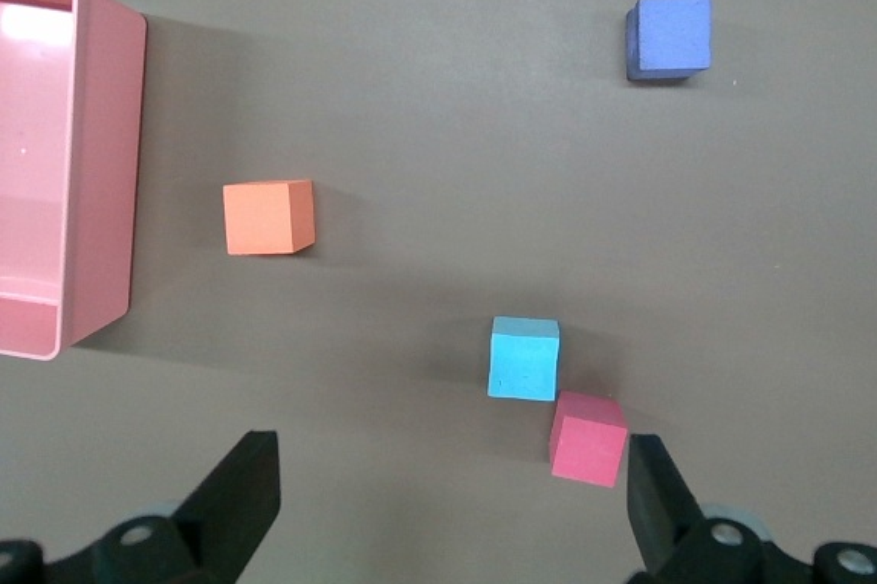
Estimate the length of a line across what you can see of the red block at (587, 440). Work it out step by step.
Physical span ≈ 7.8 cm
Edge pixels: (580, 481), (596, 397)
Span in pixels = sqrt((596 - 580)^2 + (481 - 397)^2) = 86 px
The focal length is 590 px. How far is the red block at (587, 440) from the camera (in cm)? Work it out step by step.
Distance = focal length * physical span / span in pixels = 590 * 7.8 / 86 = 53.5 cm
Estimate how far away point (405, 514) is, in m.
0.615
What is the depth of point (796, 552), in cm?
60.1
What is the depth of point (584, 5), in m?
0.544
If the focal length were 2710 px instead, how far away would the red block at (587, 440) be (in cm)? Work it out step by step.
Distance = focal length * physical span / span in pixels = 2710 * 7.8 / 86 = 245.8 cm
